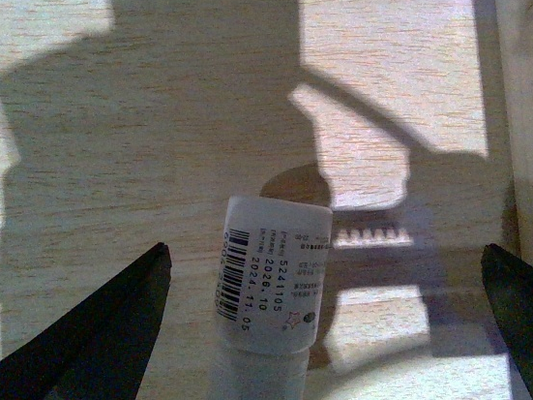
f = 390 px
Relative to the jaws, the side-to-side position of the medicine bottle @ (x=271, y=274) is 13 mm to the left.
